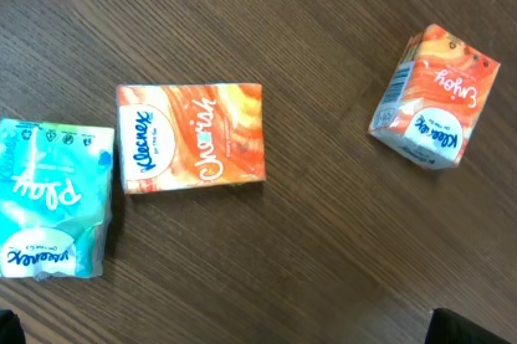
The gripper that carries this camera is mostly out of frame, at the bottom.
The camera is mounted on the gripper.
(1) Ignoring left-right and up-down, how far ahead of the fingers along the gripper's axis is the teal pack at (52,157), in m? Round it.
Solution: 0.09 m
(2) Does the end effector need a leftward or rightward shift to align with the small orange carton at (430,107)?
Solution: right
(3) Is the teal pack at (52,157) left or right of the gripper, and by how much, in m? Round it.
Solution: left: 0.07 m
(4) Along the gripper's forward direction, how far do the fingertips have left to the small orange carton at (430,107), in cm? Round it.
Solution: 16 cm
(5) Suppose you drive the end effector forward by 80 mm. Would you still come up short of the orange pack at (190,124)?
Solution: yes
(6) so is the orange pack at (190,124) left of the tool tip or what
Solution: yes
